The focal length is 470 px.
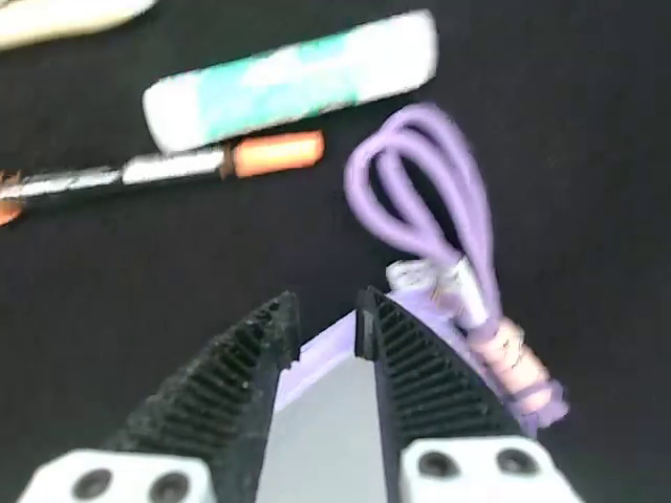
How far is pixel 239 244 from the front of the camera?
17.1cm

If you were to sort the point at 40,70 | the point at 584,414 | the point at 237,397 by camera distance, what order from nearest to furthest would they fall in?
the point at 237,397, the point at 40,70, the point at 584,414

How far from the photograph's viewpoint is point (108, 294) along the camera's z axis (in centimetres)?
17.2

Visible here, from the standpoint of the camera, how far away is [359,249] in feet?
0.578

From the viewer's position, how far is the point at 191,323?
0.179m

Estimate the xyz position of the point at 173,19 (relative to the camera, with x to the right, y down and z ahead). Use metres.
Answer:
(-0.048, -0.070, 0.147)

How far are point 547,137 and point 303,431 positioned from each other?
149 millimetres

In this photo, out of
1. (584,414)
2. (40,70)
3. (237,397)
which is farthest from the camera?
(584,414)

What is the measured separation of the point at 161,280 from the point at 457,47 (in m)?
0.129

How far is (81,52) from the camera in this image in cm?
14.8

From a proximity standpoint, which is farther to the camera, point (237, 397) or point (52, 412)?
point (52, 412)

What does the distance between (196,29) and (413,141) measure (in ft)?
0.255

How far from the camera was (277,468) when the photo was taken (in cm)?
20.5

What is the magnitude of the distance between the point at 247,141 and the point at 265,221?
28mm

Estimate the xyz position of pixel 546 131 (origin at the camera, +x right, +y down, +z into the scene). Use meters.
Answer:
(0.076, -0.040, 0.167)

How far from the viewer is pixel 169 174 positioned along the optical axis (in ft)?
0.515

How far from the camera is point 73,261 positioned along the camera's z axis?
167mm

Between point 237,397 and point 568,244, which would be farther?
point 568,244

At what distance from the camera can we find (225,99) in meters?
0.148

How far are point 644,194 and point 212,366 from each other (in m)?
0.168

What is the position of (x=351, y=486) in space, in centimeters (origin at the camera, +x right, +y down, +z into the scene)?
(1.0, 10.7, 21.2)

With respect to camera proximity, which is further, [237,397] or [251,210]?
[251,210]

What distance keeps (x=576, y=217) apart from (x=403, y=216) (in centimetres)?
6.5
